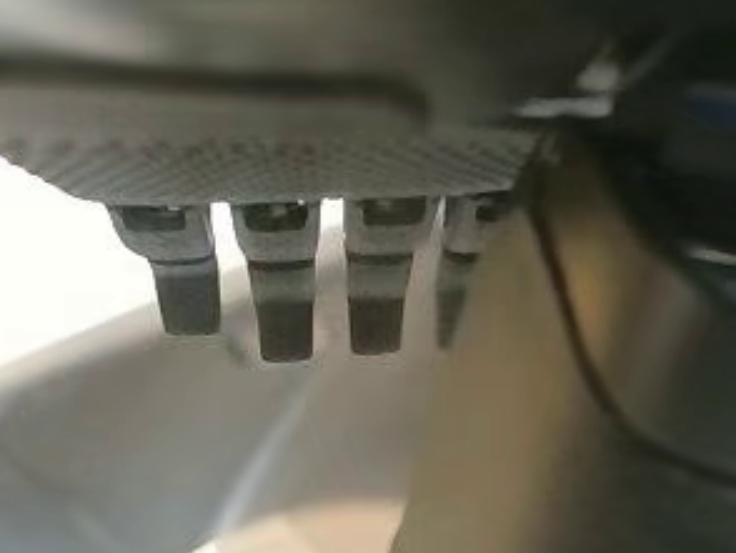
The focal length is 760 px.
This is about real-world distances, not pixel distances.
point (x=239, y=118) distance from point (x=446, y=136): 0.017 metres
point (x=173, y=319) camera distance: 0.142 metres
point (x=78, y=166) distance from point (x=496, y=203): 0.047 metres
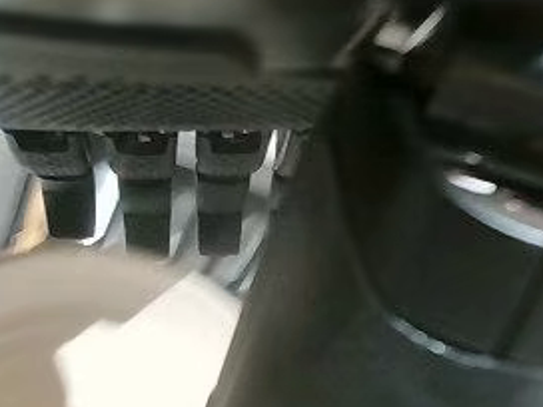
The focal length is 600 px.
point (x=318, y=44) distance from point (x=174, y=110): 0.022 metres
point (x=248, y=60) camera distance: 0.063 metres
point (x=4, y=300) distance from point (x=316, y=76): 0.081 metres
